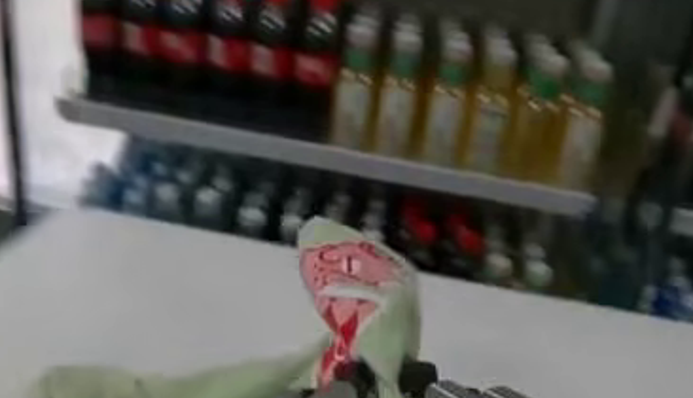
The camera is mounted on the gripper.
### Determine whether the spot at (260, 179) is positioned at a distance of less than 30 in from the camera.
No.

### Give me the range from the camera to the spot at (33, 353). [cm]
Roughly 35.9 cm.

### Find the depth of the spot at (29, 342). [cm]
Roughly 36.6 cm.

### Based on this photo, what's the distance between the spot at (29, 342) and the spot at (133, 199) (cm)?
Roughly 76.3 cm.

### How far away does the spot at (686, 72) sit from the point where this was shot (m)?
Roughly 0.801 m.

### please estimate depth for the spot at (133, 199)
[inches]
Roughly 43.4 in.

